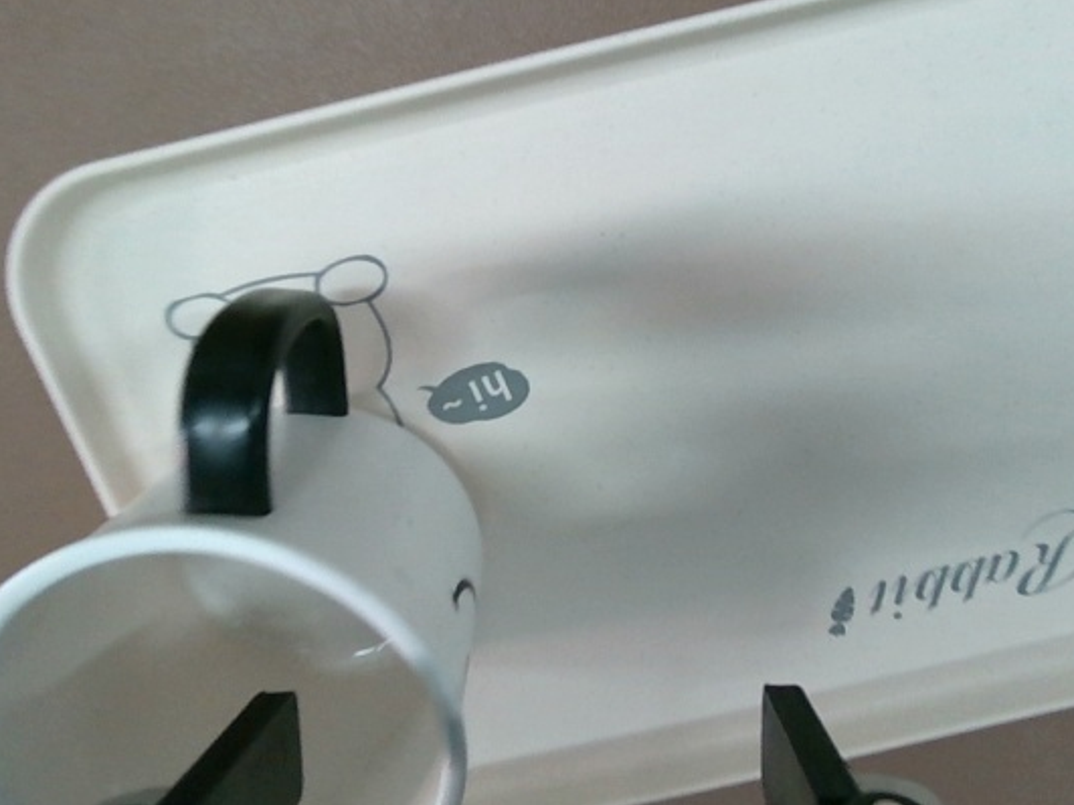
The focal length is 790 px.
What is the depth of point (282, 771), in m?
0.142
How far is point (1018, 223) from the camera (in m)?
0.207
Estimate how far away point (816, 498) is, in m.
0.230
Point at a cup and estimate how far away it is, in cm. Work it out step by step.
Location: (302, 561)
Edges: (27, 567), (474, 604)
Apparent size = sqrt((474 - 27)^2 + (604 - 567)^2) = 449 px
Actual size: about 8.3 cm
Distance from the camera = focal length * actual size / apparent size = 790 * 8.3 / 449 = 14.6 cm
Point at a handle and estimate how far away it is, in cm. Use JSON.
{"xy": [270, 330], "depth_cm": 14.9}
